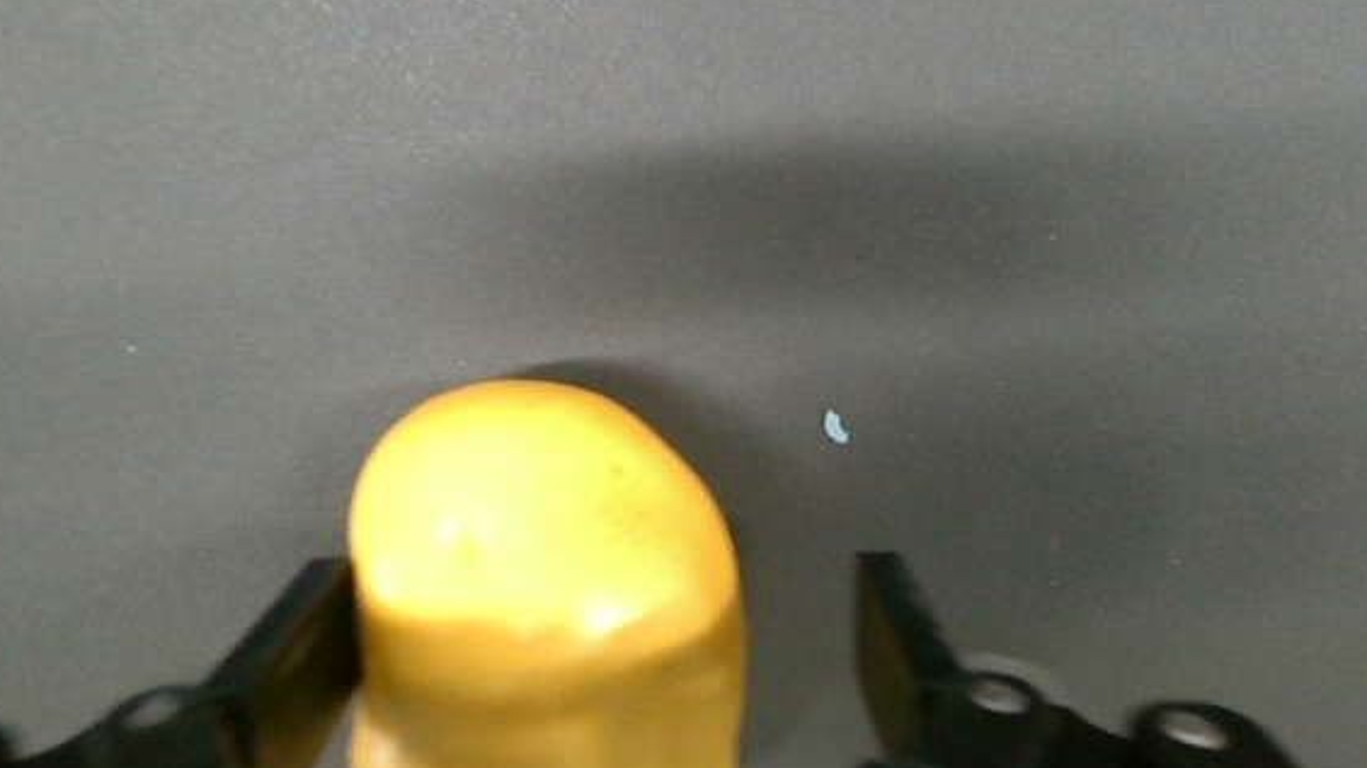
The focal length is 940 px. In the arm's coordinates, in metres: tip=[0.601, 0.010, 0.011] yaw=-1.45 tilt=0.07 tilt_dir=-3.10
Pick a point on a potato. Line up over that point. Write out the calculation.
Potato: pixel (546, 614)
Where the gripper would land: (610, 624)
Gap right in the image ≈ -0.007 m
Gap up in the image ≈ 0.021 m
Image right, in the arm's axes = (cos(yaw), sin(yaw)) = (cos(-1.45), sin(-1.45)) = (0.121, -0.993)
Image up, in the arm's axes = (-sin(yaw), cos(yaw)) = (0.993, 0.121)
Move = gap right × image right + gap up × image up = -0.007 × (0.121, -0.993) + 0.021 × (0.993, 0.121) = (0.020, 0.009) m
New position = tip + move = (0.601, 0.010) + (0.020, 0.009) = (0.621, 0.019) m
Length of the move = √(0.020² + 0.009²) = 0.022 m
Lined up to begin with (within 0.02 m)? 0.022 ≥ 0.02, so no
